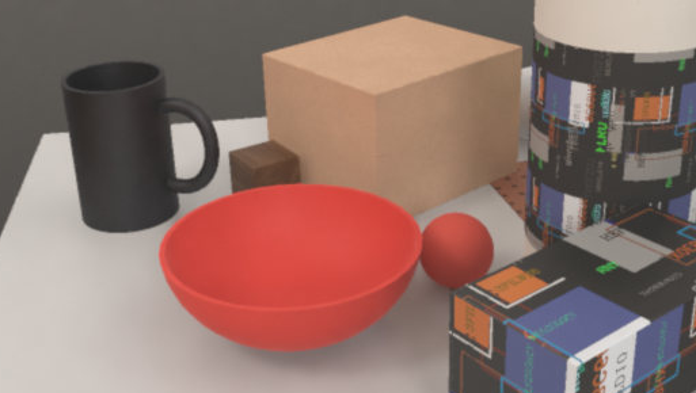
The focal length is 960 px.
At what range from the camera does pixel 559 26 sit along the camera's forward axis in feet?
1.459

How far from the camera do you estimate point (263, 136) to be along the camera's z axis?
768mm

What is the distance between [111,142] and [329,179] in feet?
0.463

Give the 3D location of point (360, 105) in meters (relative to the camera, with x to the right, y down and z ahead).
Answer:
(0.007, -0.056, 0.586)

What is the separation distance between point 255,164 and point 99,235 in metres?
0.110

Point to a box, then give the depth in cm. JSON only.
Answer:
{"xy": [398, 110], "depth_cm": 58.9}

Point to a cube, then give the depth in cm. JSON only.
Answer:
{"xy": [263, 167], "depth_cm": 63.1}

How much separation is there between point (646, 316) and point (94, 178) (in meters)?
0.370

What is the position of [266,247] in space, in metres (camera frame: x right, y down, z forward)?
(-0.048, 0.030, 0.567)

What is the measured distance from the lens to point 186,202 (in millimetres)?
663

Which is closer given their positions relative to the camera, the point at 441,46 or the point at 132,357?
the point at 132,357

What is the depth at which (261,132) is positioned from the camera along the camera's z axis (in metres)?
0.776

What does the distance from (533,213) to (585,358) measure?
161mm

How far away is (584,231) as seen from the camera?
17.09 inches

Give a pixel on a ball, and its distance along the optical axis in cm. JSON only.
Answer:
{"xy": [456, 250], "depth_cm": 52.6}

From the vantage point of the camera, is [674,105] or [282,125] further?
[282,125]

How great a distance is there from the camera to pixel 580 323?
0.368 metres

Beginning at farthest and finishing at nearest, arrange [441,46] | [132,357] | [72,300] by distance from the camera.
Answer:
[441,46] > [72,300] > [132,357]

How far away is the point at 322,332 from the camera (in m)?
0.462

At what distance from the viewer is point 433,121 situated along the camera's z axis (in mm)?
613
